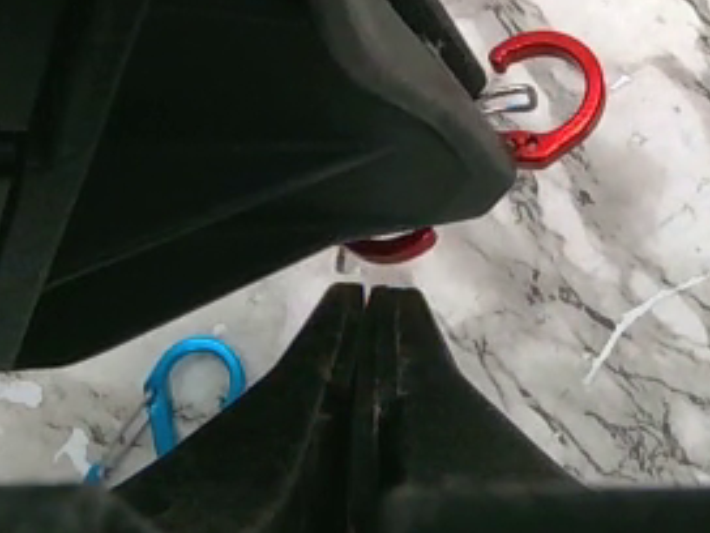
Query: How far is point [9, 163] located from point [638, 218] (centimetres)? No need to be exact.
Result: 20
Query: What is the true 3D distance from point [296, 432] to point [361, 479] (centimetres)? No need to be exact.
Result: 1
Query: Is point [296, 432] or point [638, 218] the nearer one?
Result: point [296, 432]
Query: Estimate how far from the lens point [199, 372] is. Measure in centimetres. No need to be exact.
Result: 26
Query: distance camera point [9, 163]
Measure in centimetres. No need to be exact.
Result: 8
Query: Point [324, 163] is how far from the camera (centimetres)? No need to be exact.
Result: 13
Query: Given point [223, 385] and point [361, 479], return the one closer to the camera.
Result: point [361, 479]
